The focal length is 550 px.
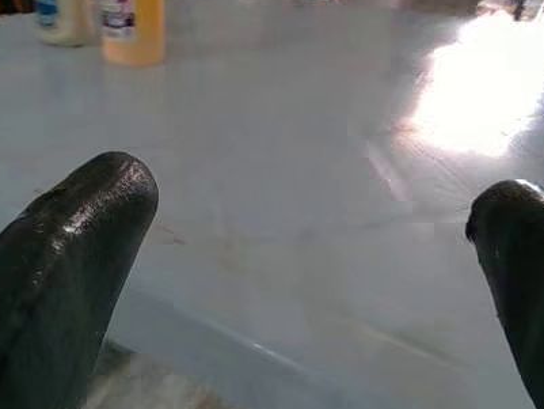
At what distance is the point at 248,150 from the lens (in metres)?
0.34

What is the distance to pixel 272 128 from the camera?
0.38 m

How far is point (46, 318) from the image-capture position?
6.4 centimetres

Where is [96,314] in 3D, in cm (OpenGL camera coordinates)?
(-2.5, -1.6, -8.0)

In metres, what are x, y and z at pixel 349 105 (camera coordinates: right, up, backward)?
(0.060, 0.078, -0.430)

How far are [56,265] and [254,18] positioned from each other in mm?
683

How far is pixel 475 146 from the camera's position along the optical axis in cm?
37.7

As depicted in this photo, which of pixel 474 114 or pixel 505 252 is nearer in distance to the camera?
pixel 505 252

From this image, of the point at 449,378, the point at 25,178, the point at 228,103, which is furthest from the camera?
the point at 228,103

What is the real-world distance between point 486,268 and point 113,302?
6.7 centimetres

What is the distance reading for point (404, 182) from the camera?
12.52 inches

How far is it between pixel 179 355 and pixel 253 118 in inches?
8.36

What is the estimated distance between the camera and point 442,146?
1.220 ft

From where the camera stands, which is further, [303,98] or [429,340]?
[303,98]

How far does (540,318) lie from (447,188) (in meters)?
0.24

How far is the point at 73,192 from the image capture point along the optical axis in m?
0.08

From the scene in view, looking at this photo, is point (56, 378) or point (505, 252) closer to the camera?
point (56, 378)

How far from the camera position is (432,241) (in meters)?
0.27

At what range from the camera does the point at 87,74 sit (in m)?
0.44

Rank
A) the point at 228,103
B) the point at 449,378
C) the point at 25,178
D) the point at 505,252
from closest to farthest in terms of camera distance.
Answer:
the point at 505,252
the point at 449,378
the point at 25,178
the point at 228,103

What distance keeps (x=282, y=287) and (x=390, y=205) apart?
93 millimetres

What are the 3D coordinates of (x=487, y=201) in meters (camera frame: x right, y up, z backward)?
(0.040, 0.001, -0.105)
